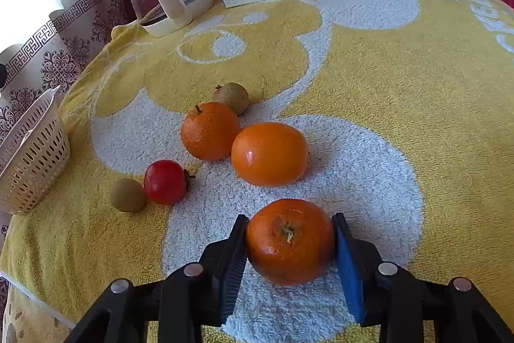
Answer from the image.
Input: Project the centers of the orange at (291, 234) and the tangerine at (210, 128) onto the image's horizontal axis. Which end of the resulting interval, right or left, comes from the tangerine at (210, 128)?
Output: left
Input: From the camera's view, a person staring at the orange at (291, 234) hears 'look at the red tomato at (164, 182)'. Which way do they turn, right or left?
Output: left
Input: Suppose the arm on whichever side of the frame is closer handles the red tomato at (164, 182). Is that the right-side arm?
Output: no
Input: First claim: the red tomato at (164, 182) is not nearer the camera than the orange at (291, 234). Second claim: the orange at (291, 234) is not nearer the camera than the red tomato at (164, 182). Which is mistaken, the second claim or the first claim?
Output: the second claim
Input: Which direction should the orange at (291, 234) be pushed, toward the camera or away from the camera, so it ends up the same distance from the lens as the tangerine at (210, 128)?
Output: away from the camera
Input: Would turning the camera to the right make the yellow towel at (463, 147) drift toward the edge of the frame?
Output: no
